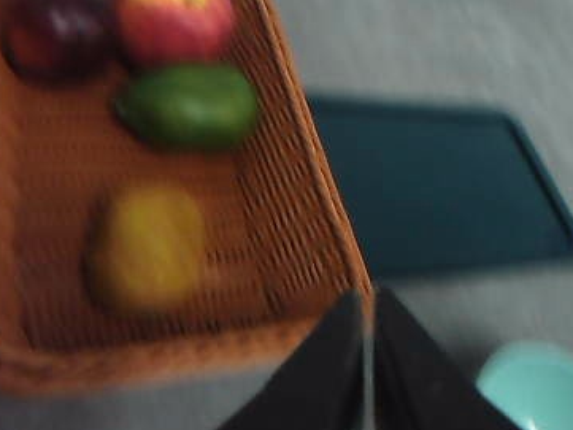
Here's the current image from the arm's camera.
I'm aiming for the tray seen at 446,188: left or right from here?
right
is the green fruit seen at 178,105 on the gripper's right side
no
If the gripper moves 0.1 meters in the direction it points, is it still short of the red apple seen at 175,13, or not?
yes
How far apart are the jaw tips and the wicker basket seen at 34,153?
0.333 meters
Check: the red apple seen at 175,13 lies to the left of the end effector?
yes
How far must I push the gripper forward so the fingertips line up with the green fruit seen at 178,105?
0.287 meters
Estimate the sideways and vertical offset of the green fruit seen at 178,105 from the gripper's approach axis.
0.110 meters left; 0.056 meters down
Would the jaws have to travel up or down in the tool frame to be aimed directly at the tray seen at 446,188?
down
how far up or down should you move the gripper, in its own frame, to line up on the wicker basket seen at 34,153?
0.077 meters down
